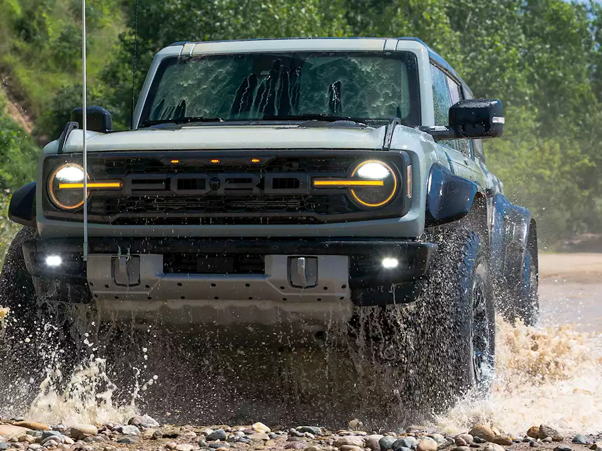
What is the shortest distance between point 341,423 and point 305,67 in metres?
2.44

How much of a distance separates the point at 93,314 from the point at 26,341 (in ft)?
1.51

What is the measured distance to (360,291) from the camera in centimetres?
953

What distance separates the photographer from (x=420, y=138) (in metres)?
10.1

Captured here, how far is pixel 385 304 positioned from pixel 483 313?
80.0 inches

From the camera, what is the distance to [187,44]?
1327 centimetres

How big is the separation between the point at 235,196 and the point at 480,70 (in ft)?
222

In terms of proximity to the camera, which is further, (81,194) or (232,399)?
(232,399)

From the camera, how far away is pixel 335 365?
471 inches

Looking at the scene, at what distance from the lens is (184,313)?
994cm

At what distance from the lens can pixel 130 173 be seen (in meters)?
9.86

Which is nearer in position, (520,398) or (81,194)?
(81,194)

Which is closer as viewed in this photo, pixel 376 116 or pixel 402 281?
pixel 402 281

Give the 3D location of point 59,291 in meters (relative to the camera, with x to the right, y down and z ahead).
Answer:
(-1.11, 0.31, 10.05)

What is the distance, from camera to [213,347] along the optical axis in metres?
10.9

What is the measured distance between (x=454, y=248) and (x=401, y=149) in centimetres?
85

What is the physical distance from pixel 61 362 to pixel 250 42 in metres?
2.88

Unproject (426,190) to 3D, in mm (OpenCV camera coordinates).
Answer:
(562, -156, 9784)

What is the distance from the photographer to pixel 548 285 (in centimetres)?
3796

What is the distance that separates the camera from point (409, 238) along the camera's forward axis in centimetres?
964

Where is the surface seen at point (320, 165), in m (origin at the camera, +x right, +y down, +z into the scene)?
(0.08, -0.26, 9.63)
